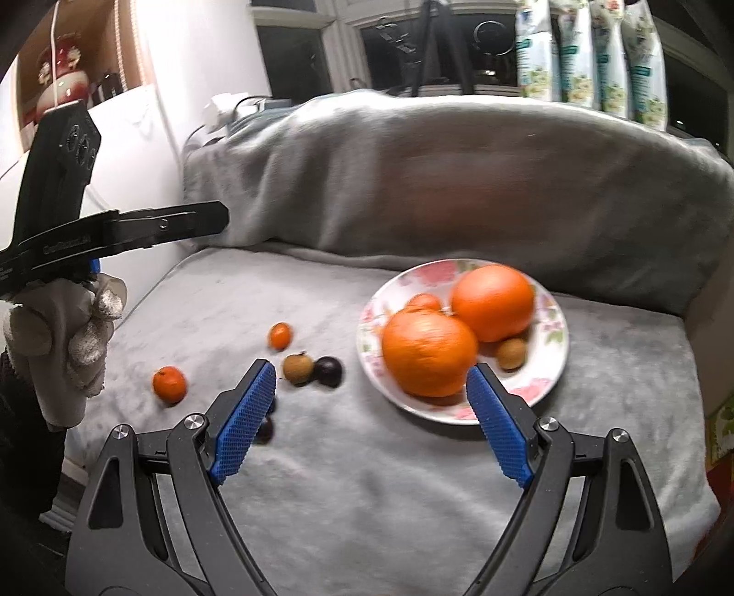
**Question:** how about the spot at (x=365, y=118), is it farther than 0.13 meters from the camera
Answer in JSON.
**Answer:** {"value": true}

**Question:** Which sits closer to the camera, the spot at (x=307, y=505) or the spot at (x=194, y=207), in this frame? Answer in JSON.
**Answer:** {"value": "spot at (x=194, y=207)"}

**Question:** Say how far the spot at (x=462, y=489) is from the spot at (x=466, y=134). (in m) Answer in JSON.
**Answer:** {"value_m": 0.279}

